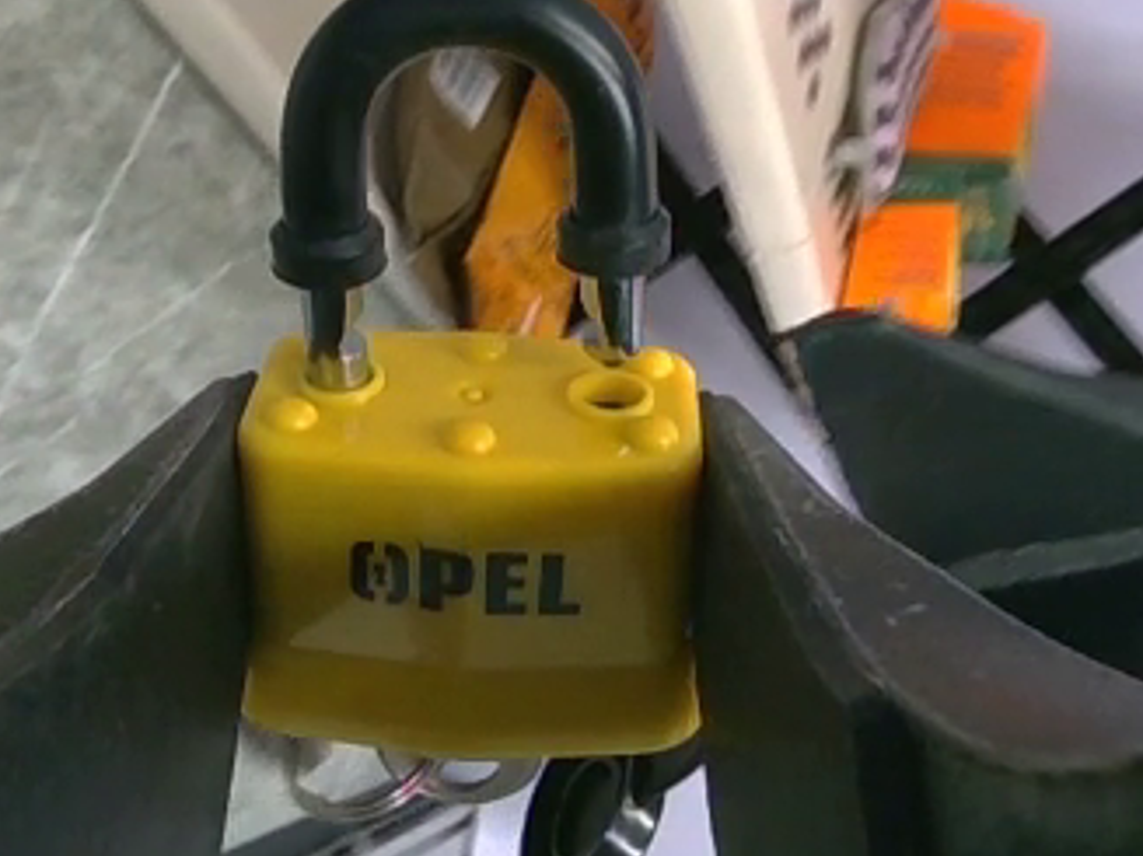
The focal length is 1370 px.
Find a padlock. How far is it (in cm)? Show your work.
Location: (466, 497)
Edges: (267, 361), (683, 361)
Size in pixels = 683 - 267 = 416 px
True size ≈ 4.1 cm
Depth = focal length × true size / size in pixels = 1370 × 4.1 / 416 = 13.5 cm
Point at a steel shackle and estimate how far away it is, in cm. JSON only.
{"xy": [452, 5], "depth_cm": 11.4}
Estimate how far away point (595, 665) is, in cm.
12.9
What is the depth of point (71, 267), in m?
0.489
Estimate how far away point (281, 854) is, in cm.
68.2
